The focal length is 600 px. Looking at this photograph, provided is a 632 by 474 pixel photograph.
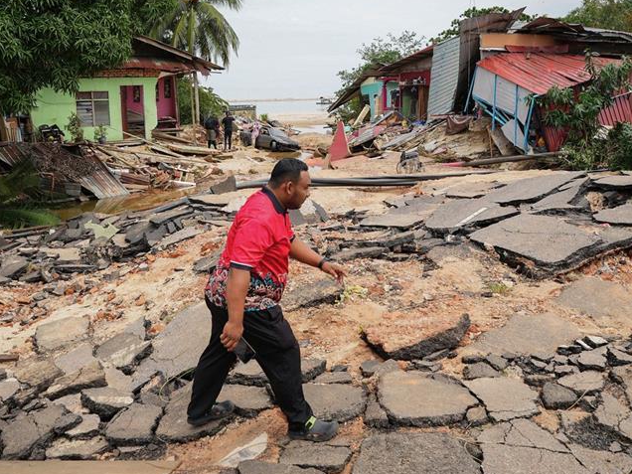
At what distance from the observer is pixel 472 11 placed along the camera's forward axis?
25614mm

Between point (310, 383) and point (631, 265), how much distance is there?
11.4ft

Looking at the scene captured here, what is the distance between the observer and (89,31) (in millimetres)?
10214

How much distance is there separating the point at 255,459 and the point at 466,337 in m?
1.89

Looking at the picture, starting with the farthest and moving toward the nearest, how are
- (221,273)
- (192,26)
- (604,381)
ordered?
1. (192,26)
2. (604,381)
3. (221,273)

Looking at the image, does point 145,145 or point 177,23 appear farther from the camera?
point 177,23

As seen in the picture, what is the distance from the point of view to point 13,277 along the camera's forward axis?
7.81m

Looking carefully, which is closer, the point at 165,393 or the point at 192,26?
the point at 165,393

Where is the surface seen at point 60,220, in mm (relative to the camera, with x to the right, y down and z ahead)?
(-4769, -296, 11559)

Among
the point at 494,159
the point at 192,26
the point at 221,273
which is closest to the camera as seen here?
the point at 221,273

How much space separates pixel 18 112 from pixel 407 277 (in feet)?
26.7

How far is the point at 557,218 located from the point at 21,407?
5348 millimetres

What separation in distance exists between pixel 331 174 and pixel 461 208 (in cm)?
693

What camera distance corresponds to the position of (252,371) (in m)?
4.05

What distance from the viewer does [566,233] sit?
579 centimetres

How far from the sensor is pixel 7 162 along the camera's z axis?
14.5 m

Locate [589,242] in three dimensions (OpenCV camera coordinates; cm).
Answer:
(259, 6, 546)

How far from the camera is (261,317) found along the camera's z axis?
295 centimetres

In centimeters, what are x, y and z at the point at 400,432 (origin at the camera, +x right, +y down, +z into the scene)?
(47, 107, 317)

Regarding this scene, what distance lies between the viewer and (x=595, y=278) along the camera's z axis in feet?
16.6

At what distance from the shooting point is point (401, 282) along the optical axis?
540 centimetres

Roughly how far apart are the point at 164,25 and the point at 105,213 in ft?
57.2

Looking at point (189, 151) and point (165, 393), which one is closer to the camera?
point (165, 393)
